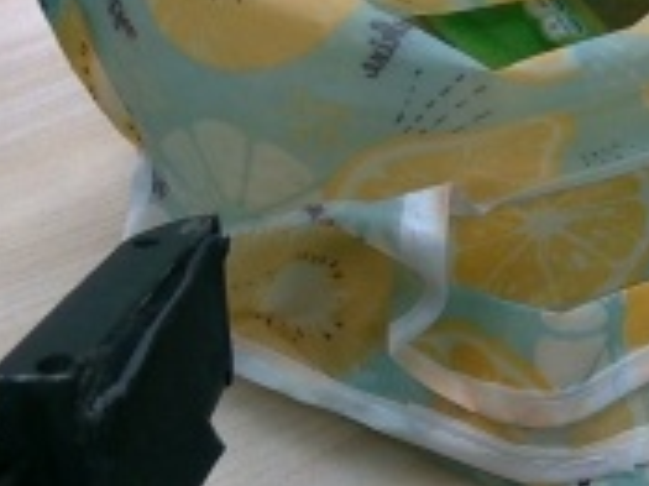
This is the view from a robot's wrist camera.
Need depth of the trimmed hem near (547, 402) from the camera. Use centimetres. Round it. 16
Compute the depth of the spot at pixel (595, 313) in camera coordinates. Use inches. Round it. 7
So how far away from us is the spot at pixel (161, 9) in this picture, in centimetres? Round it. 12
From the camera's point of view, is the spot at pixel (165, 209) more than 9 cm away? yes
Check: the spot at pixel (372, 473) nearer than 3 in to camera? no
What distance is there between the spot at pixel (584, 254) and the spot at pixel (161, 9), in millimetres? 107
